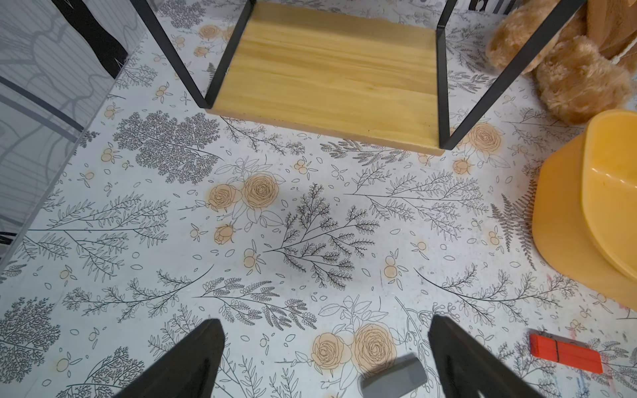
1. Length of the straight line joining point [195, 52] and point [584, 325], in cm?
Roughly 54.2 cm
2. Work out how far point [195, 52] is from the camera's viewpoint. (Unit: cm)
Roughly 32.1 cm
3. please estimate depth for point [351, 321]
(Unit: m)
Roughly 0.205 m
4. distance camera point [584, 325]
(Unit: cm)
Roughly 21.2 cm
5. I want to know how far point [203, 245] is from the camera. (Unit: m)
Roughly 0.222 m
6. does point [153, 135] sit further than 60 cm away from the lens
No
